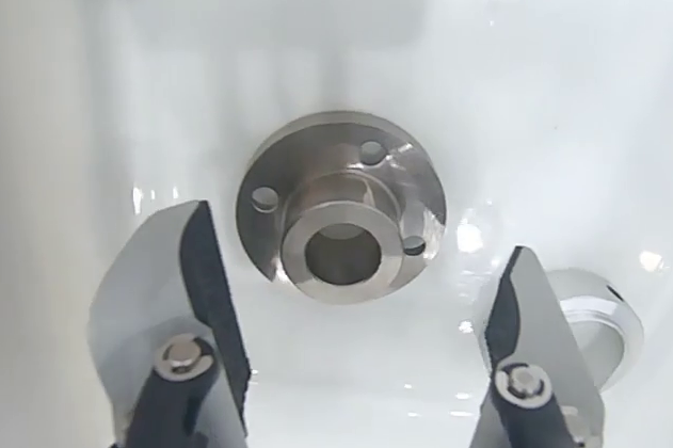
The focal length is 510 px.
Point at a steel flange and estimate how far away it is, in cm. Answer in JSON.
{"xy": [340, 211], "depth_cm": 11.6}
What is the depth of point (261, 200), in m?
0.128
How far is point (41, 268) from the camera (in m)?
0.149
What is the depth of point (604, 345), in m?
0.165
